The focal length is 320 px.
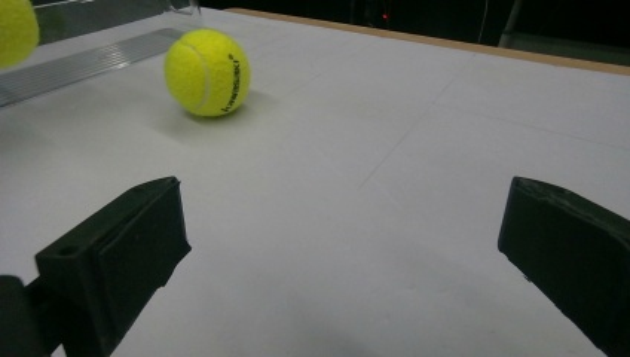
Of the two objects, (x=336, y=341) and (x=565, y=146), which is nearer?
(x=336, y=341)

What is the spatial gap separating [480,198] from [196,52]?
21.2cm

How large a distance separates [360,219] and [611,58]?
1448mm

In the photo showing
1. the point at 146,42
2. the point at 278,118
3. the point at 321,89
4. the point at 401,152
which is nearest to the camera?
the point at 401,152

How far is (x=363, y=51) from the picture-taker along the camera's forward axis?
0.384 m

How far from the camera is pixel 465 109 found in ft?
0.888

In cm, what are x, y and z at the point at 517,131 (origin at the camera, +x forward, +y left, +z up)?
(24.3, -15.5, 3.6)

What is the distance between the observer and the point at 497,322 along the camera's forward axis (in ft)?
0.435

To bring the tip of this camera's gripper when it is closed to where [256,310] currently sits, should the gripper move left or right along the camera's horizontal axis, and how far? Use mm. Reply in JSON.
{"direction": "left", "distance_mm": 34}

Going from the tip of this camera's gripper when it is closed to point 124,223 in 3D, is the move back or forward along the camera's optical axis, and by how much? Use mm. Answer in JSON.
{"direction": "back", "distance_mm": 46}

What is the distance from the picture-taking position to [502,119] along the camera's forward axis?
0.839 ft

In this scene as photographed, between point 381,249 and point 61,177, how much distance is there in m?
0.211

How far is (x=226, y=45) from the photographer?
23.8cm

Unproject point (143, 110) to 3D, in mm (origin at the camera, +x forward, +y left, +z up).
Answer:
(281, 149, 60)

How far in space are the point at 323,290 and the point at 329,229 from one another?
3.6 centimetres

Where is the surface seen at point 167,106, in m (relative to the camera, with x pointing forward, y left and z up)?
(0.287, 0.131, 0.065)

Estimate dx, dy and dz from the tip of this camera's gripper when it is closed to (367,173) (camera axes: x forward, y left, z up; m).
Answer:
(0.096, -0.026, 0.012)

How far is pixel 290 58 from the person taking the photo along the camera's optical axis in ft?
1.217

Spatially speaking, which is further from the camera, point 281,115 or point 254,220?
point 281,115

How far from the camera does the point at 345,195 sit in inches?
7.59

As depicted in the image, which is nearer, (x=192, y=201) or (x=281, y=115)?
(x=192, y=201)

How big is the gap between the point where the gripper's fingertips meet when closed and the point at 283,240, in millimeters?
65

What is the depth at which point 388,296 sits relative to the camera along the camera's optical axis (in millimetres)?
142

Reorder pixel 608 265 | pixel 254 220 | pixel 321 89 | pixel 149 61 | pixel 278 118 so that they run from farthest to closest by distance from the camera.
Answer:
pixel 149 61, pixel 321 89, pixel 278 118, pixel 254 220, pixel 608 265

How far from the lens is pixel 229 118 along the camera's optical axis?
26.7 cm

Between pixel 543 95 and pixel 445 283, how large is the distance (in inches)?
9.27

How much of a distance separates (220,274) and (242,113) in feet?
0.515
